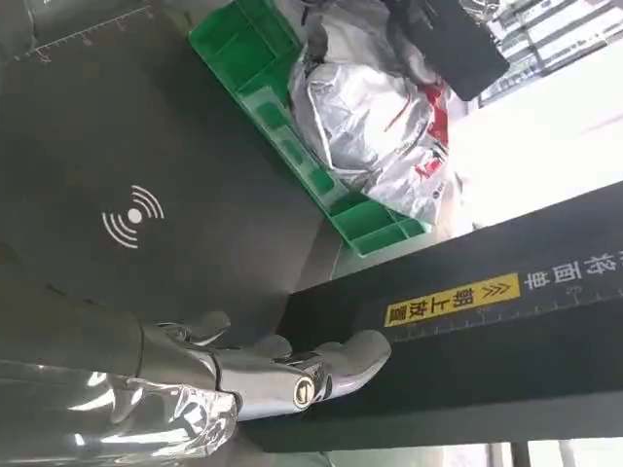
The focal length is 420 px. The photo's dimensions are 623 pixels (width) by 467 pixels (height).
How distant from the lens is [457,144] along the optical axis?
384.1cm

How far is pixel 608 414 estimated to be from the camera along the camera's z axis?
0.654 ft

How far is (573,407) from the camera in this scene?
0.667ft

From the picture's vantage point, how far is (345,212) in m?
0.57

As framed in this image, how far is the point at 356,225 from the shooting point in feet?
1.91

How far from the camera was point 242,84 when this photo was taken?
0.49 m

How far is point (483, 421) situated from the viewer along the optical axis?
0.23m

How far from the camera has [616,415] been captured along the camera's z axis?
198mm

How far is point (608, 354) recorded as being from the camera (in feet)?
0.67
